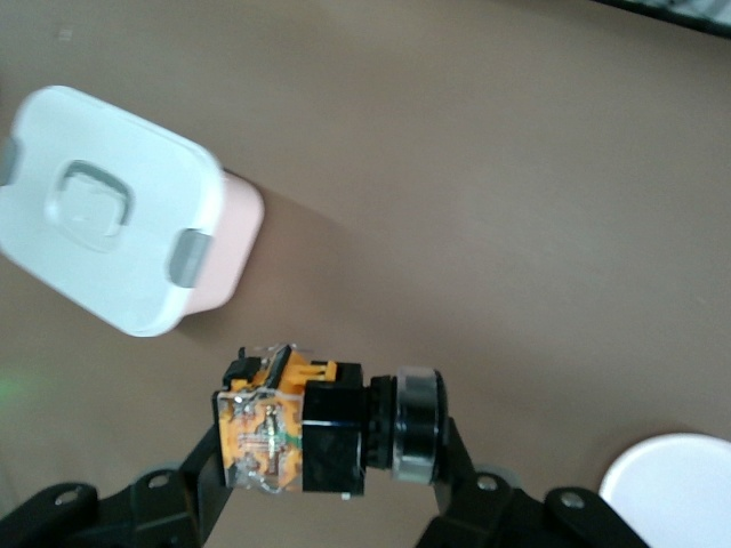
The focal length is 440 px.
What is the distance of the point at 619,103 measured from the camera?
0.499 metres

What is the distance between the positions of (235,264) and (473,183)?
1.118 feet

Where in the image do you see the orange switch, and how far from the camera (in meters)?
[314, 428], 0.124 meters

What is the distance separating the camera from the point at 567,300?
51.5 cm

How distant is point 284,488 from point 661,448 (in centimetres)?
51.1

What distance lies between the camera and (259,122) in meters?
0.639

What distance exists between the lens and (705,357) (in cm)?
47.3

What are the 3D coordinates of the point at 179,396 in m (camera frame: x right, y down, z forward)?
(-0.291, 0.187, 0.679)

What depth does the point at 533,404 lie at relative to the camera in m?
0.525

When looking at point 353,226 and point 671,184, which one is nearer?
point 671,184

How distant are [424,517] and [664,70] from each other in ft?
1.972

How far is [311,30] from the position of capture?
616 millimetres

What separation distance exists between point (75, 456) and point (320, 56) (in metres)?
0.759

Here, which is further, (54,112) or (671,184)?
(54,112)

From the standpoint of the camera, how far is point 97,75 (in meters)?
0.737

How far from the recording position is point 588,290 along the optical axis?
50.8 centimetres

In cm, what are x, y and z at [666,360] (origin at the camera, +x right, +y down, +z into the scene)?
(33.0, 9.3, 48.4)

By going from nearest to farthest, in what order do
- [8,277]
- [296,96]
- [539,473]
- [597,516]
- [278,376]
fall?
[597,516] → [278,376] → [539,473] → [296,96] → [8,277]
